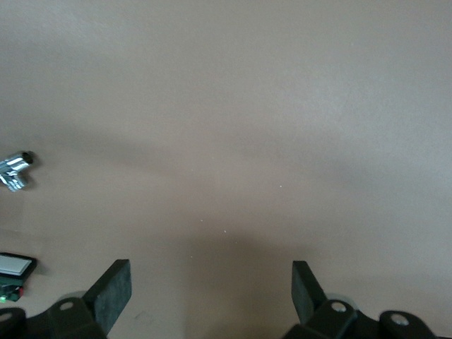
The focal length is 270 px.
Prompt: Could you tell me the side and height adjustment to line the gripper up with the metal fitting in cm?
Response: Move 22.2 centimeters left and 6.1 centimeters up.

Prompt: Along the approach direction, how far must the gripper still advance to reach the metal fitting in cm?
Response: 13.9 centimeters ahead.

